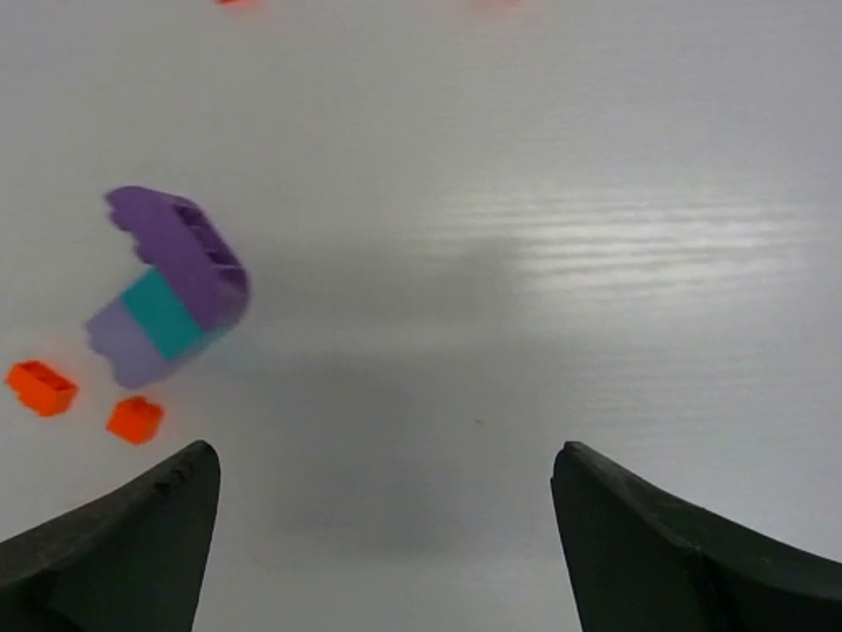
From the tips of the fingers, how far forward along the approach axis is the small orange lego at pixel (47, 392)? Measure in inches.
3.5 in or so.

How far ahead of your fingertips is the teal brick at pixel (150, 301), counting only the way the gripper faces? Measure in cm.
The teal brick at pixel (150, 301) is 9.7 cm ahead.

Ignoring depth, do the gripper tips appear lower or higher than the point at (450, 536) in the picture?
In the picture, the gripper tips appear higher than the point at (450, 536).

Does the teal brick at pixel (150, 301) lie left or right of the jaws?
That's left.

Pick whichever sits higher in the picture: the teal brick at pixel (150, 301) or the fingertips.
In the picture, the teal brick at pixel (150, 301) appears higher than the fingertips.

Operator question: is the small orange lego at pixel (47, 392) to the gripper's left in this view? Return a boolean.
True

